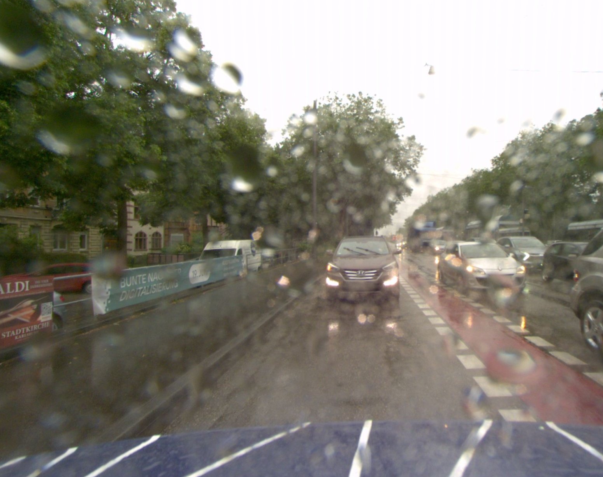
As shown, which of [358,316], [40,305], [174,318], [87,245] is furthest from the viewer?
[87,245]

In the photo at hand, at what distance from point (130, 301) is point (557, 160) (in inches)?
2087

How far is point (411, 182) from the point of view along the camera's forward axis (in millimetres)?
47138

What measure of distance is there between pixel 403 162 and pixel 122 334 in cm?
3781

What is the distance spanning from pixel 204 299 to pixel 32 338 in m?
4.96

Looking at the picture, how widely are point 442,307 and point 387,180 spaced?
32.0 meters

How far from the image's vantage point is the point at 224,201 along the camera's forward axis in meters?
31.0

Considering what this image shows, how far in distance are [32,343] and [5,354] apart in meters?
0.38

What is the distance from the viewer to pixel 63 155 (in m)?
9.74

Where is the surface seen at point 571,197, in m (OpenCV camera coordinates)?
(40.57, -6.19, 46.41)

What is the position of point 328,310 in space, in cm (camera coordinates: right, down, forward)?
(70, 164, 813)

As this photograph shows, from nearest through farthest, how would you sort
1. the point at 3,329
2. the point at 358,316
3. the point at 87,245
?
1. the point at 3,329
2. the point at 358,316
3. the point at 87,245

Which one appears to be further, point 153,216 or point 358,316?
point 153,216

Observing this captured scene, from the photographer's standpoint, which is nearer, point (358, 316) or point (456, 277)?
point (358, 316)

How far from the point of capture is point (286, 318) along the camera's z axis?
25.8 feet

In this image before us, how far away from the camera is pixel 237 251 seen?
19.6m

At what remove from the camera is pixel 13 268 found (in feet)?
75.4

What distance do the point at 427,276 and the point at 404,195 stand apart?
34246mm

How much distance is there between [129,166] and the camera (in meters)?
12.9

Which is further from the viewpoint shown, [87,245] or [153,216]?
[87,245]

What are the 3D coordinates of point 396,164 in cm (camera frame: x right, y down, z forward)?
(1141, -868, 4028)

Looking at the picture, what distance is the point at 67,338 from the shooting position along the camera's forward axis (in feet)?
20.4

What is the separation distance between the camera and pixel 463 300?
28.7 ft
